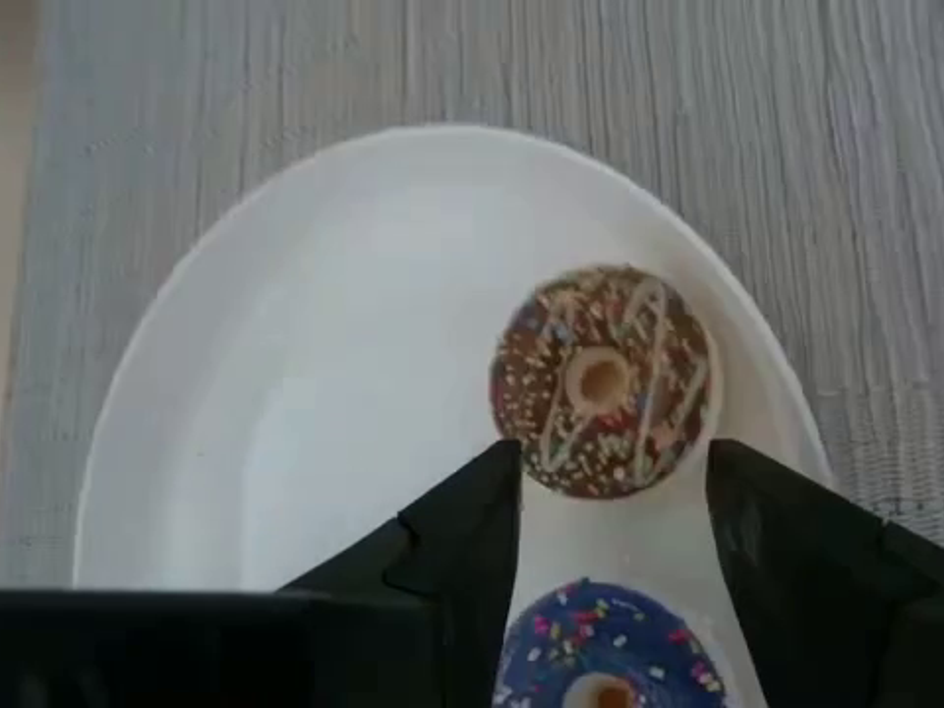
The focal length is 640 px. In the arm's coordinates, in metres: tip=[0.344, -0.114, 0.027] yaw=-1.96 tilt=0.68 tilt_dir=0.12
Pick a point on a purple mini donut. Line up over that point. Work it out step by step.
Purple mini donut: at (594, 659)
Going straight down, the gripper lands at: (611, 474)
Offset right in the image ≈ -0.004 m
Offset up in the image ≈ -0.032 m
Image right, in the arm's axes = (cos(yaw), sin(yaw)) = (cos(-1.96), sin(-1.96)) = (-0.379, -0.925)
Image up, in the arm's axes = (-sin(yaw), cos(yaw)) = (0.925, -0.379)
Move = offset right * image right + offset up * image up = -0.004 * (-0.379, -0.925) + (-0.032) * (0.925, -0.379) = (-0.028, 0.016) m
Target = tip + move = (0.344, -0.114) + (-0.028, 0.016) = (0.316, -0.098) m
Length of the move = sqrt((-0.028)^2 + 0.016^2) = 0.032 m
Lined up before moving (within 0.02 m)? 0.032 >= 0.02, so no
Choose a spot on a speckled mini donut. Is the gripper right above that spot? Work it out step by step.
Speckled mini donut: at (600, 384)
Going straight down, the gripper lands at: (611, 474)
Offset right in the image ≈ -0.001 m
Offset up in the image ≈ 0.017 m
Image right, in the arm's axes = (cos(yaw), sin(yaw)) = (cos(-1.96), sin(-1.96)) = (-0.379, -0.925)
Image up, in the arm's axes = (-sin(yaw), cos(yaw)) = (0.925, -0.379)
Move = offset right * image right + offset up * image up = -0.001 * (-0.379, -0.925) + 0.017 * (0.925, -0.379) = (0.016, -0.006) m
Target = tip + move = (0.344, -0.114) + (0.016, -0.006) = (0.360, -0.120) m
Length of the move = sqrt(0.016^2 + (-0.006)^2) = 0.017 m
Lined up (within 0.02 m)? 0.017 < 0.02, so yes
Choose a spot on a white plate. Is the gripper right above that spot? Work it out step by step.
White plate: at (299, 433)
Going straight down, the gripper lands at: (611, 474)
Offset right in the image ≈ -0.090 m
Offset up in the image ≈ 0.014 m
Image right, in the arm's axes = (cos(yaw), sin(yaw)) = (cos(-1.96), sin(-1.96)) = (-0.379, -0.925)
Image up, in the arm's axes = (-sin(yaw), cos(yaw)) = (0.925, -0.379)
Move = offset right * image right + offset up * image up = -0.090 * (-0.379, -0.925) + 0.014 * (0.925, -0.379) = (0.047, 0.078) m
Target = tip + move = (0.344, -0.114) + (0.047, 0.078) = (0.391, -0.036) m
Length of the move = sqrt(0.047^2 + 0.078^2) = 0.091 m
Lined up (within 0.02 m)? 0.091 >= 0.02, so no
